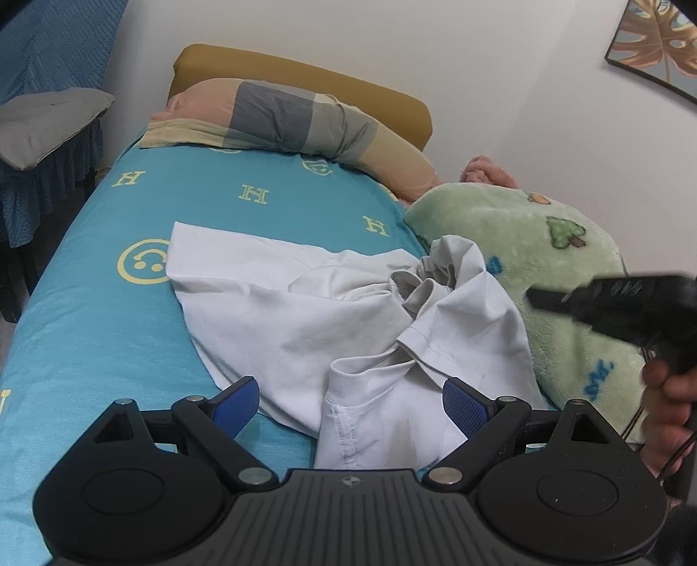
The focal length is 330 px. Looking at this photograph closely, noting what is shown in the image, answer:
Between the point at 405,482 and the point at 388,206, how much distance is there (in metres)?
0.588

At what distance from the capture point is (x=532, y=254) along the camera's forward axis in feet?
1.423

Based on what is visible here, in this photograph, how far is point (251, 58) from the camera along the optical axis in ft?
2.257

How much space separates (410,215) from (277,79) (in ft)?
1.933

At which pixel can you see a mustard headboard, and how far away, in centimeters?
(305, 73), 76.3 centimeters

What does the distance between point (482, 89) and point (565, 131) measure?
13.89 inches

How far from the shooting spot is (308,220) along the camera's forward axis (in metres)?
0.453

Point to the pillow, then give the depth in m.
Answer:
(288, 122), 0.562 m

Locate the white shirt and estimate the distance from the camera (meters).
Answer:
(305, 313), 0.195 meters

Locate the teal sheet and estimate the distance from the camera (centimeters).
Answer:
(96, 313), 21.9 centimeters

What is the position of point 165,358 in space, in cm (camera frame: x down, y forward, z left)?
(4.3, 22.3, 14.7)

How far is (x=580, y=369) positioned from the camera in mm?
363

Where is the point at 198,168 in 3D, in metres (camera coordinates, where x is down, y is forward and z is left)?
(-0.217, 0.447, 0.247)

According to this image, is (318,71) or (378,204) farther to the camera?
(318,71)

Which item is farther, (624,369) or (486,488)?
(624,369)

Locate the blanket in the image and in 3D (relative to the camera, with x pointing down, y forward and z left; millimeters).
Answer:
(545, 270), at (-49, 420, -289)

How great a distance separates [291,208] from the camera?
0.456 meters

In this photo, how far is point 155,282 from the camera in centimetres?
26.9

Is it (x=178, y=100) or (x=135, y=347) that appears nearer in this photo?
(x=135, y=347)

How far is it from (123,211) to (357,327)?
0.341m

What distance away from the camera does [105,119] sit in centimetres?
71.8

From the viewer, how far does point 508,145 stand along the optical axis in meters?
1.089
